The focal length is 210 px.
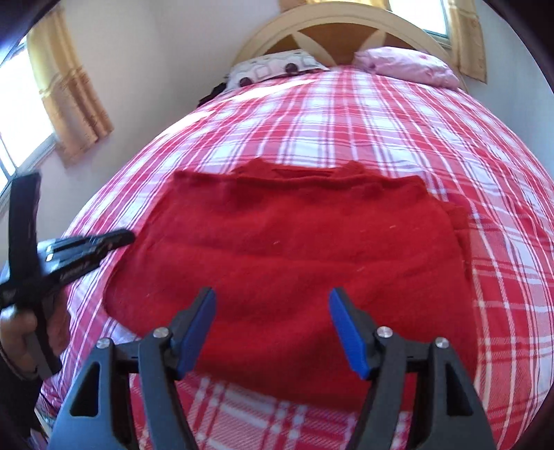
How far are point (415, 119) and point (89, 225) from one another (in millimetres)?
841

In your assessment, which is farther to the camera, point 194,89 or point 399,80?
point 194,89

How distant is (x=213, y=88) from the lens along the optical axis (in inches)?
60.23

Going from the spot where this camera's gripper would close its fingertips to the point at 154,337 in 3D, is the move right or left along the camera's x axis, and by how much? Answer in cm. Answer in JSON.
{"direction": "left", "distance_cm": 4.6}

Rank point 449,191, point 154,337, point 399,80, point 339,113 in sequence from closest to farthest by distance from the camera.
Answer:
1. point 154,337
2. point 449,191
3. point 339,113
4. point 399,80

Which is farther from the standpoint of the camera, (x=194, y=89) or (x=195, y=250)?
(x=194, y=89)

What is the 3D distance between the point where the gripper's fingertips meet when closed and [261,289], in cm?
4.9

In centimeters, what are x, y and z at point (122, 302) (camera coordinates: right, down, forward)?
(-16.9, 7.6, 19.0)

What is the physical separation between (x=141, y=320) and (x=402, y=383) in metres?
0.222

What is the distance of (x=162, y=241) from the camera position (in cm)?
23.5

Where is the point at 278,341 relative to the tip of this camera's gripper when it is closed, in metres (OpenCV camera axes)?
(0.005, 0.039, 0.012)

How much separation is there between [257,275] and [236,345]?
2.61 inches

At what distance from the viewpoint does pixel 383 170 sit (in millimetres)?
263

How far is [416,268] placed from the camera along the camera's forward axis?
0.465ft

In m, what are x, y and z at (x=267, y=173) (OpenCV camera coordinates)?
(-0.005, -0.090, 0.293)

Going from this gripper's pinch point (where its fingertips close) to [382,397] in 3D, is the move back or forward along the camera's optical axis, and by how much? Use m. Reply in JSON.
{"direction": "back", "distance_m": 0.088}

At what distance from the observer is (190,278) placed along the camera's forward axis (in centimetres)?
19.8

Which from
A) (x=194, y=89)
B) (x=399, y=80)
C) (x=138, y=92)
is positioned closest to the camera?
(x=399, y=80)

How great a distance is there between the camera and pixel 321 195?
0.763 feet

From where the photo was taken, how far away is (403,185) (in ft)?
0.693

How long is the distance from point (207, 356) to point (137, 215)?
31.7cm

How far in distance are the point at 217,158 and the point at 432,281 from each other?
0.392 metres

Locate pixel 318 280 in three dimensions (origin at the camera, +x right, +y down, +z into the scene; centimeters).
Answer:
(4.1, 3.7, 17.3)

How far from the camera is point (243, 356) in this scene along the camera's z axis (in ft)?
0.450

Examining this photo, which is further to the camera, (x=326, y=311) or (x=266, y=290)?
(x=266, y=290)

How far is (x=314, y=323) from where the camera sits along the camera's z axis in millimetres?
145

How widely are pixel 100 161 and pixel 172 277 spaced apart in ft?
4.747
